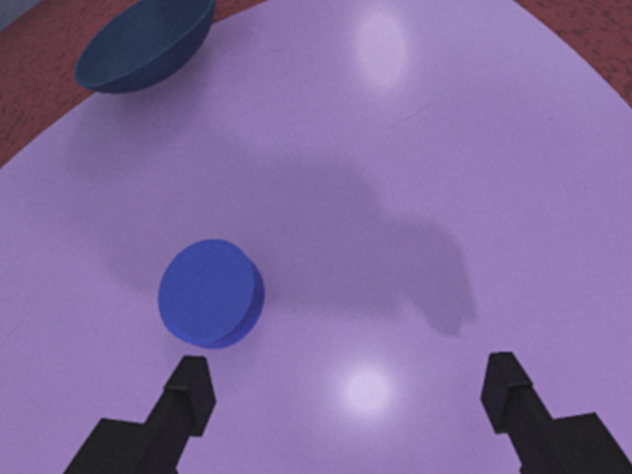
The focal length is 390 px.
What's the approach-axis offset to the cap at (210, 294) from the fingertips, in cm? About 5.0 centimetres
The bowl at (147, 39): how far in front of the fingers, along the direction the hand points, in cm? About 22.2 centimetres
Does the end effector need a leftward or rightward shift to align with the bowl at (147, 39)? Left
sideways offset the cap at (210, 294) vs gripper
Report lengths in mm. 61 millimetres to the left
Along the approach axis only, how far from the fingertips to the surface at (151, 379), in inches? About 1.6 inches
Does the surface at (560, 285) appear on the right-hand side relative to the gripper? Yes
